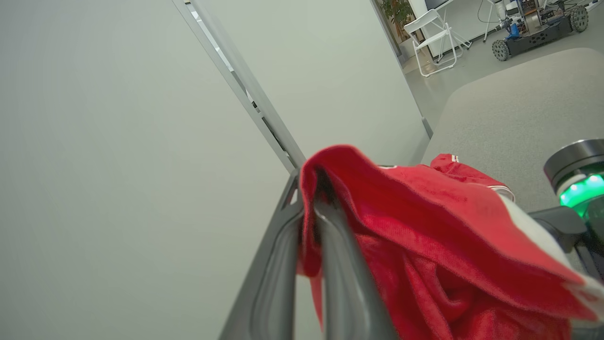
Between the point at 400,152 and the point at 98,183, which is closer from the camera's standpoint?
the point at 98,183

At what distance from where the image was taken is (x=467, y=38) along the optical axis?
2.888m

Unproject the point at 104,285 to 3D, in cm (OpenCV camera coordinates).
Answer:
(-38.1, 20.4, 41.6)

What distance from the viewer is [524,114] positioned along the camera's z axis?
0.618 metres

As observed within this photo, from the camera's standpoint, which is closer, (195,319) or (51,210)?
(51,210)

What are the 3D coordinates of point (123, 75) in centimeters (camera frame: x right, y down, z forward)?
(-38.7, -22.5, 47.5)

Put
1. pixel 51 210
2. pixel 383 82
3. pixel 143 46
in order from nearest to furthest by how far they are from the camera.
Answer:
pixel 51 210 < pixel 143 46 < pixel 383 82

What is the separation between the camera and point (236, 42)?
658mm

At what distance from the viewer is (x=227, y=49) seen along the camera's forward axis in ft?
2.091

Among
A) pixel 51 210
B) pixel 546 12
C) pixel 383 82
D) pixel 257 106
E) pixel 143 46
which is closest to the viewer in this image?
pixel 51 210

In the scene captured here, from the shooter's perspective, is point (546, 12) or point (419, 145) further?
point (546, 12)

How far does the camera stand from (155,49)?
1.699ft

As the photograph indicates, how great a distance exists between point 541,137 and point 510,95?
1.110 ft

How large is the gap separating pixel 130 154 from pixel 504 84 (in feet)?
4.039

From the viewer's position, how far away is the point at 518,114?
637 millimetres

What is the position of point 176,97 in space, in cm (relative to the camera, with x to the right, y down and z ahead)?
(-30.2, -19.6, 53.8)

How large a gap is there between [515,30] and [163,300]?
2774 millimetres

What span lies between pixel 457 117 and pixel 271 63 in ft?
2.313

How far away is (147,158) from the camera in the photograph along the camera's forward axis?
489 mm

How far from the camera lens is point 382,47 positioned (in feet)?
3.812

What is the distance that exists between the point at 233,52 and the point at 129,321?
0.698 m

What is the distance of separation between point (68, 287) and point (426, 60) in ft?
13.634

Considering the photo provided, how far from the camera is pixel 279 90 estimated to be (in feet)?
2.392
